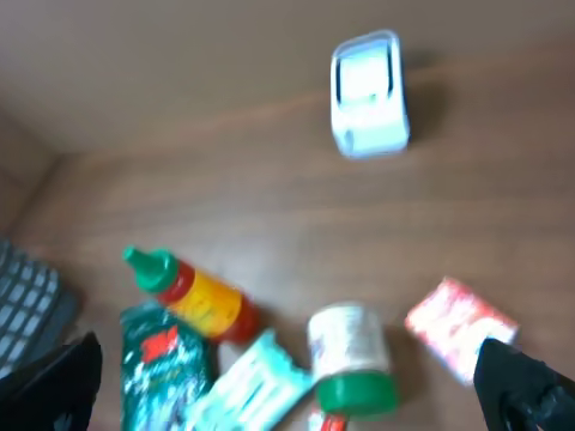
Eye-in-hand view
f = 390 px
am I lined up on the scanner to within 4.9 centimeters
A. No B. Yes
A
How far should I advance the hand so its fingertips are level with the scanner?
A. 42.0 centimeters B. 87.3 centimeters
A
